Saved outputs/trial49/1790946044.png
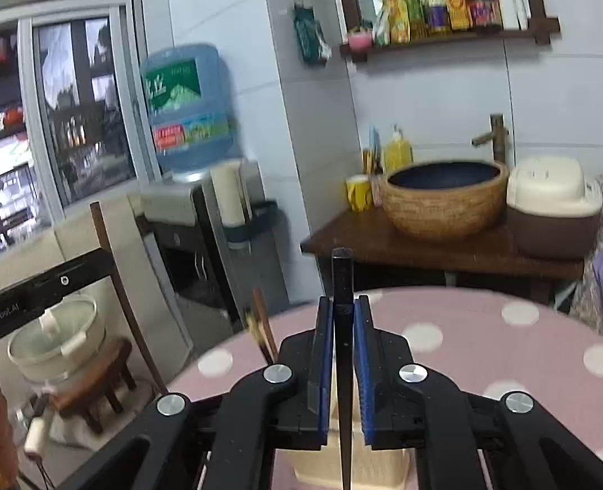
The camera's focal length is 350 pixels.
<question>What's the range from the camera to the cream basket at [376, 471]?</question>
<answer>29cm.</answer>
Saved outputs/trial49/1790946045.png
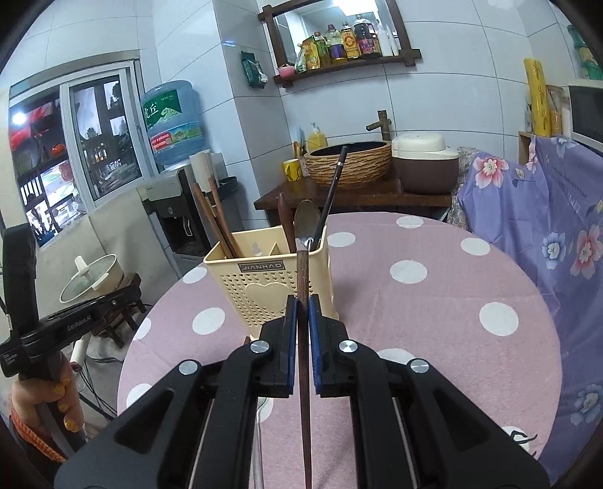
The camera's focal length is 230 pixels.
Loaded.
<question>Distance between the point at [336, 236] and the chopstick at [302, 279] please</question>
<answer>44cm.</answer>
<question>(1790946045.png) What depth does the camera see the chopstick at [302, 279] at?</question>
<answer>13cm.</answer>
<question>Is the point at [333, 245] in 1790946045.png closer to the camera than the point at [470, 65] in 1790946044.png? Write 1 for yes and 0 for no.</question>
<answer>1</answer>
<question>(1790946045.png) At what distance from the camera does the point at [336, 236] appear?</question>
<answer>56cm.</answer>
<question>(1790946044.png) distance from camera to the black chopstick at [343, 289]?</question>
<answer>12cm.</answer>
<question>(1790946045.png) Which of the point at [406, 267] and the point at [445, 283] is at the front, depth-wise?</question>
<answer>The point at [445, 283].</answer>
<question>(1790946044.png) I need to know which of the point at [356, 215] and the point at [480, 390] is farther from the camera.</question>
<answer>The point at [356, 215].</answer>
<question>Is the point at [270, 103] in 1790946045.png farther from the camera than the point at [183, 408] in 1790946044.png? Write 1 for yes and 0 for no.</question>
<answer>1</answer>
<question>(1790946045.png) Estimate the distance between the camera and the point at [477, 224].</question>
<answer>56cm.</answer>
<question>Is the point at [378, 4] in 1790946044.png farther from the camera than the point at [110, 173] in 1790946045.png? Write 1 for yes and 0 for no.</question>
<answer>1</answer>
